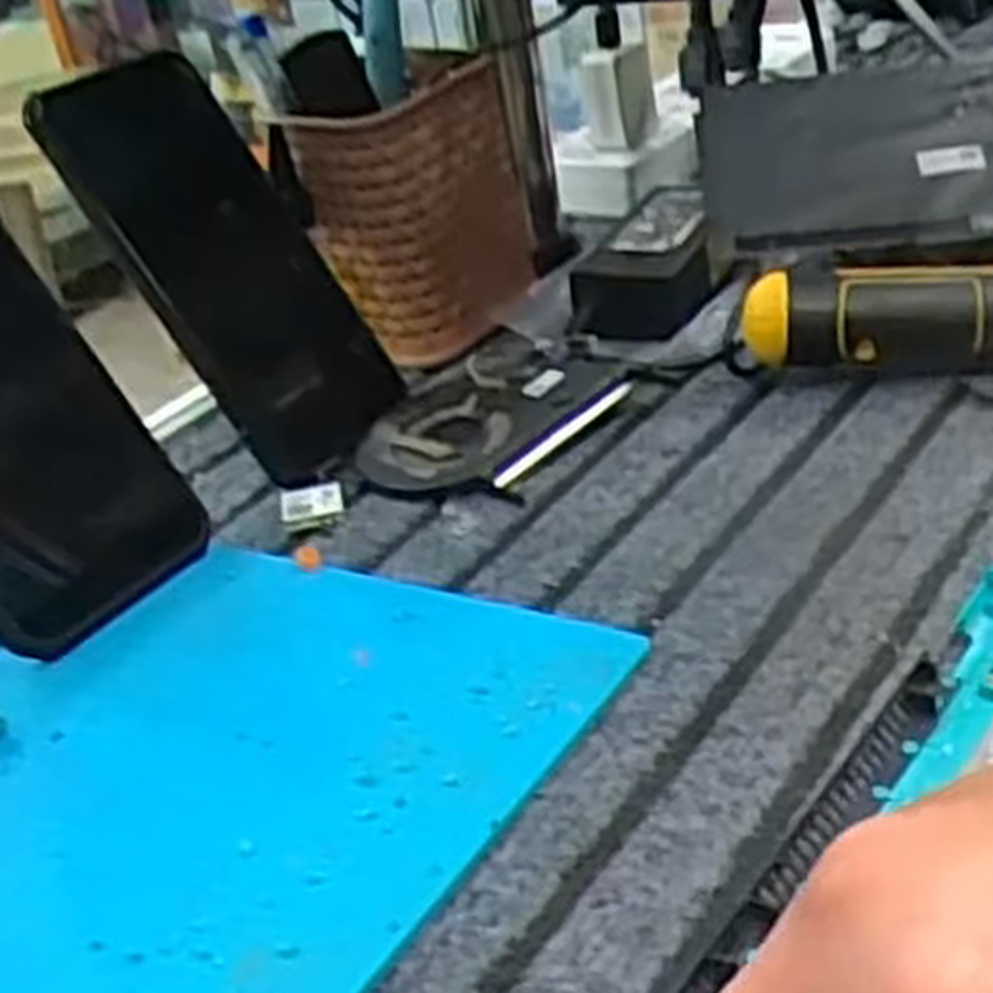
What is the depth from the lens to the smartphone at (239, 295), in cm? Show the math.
Opposite edges: (89, 71), (352, 456)
Physical size parallel to the image plane: about 17.5 cm
Size in the image = sqrt((352 - 89)^2 + (456 - 71)^2) = 466 px
Focal length: about 1510 px
Distance from the camera = focal length * physical size / size in the image = 1510 * 17.5 / 466 = 56.7 cm
